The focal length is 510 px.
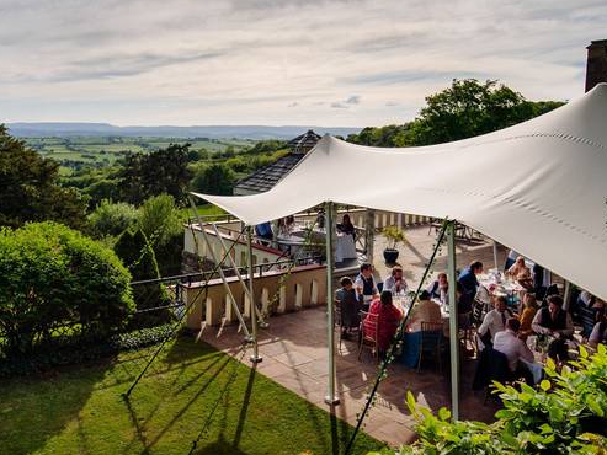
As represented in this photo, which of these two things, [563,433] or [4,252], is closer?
[563,433]

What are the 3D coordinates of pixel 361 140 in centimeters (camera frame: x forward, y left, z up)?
(6016, -631, 1034)

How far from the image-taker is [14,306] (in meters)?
7.72

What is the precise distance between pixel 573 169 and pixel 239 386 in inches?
205

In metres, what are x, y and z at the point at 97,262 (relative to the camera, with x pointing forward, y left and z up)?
(8.50, 3.62, -0.62)

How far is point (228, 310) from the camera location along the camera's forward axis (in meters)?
10.0

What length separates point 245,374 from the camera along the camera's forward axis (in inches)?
321

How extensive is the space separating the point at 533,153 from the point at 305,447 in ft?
14.4

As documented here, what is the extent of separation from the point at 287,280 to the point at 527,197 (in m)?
5.94

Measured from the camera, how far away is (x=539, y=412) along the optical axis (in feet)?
9.98

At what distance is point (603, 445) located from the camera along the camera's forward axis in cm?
260

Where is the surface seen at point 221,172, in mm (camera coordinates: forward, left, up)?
(57969, 9887, 6483)

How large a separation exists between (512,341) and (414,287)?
15.4 ft

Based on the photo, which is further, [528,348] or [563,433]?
[528,348]

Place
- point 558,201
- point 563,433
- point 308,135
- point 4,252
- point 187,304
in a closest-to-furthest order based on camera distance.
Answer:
1. point 563,433
2. point 558,201
3. point 4,252
4. point 187,304
5. point 308,135

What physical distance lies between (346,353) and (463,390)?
1907 mm

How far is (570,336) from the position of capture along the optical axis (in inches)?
363

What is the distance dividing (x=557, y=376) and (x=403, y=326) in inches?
76.3

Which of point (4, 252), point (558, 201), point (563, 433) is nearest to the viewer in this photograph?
point (563, 433)

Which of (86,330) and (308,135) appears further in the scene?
(308,135)

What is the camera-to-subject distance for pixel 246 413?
7017 millimetres

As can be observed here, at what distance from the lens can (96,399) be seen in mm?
7207

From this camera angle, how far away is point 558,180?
19.6 ft
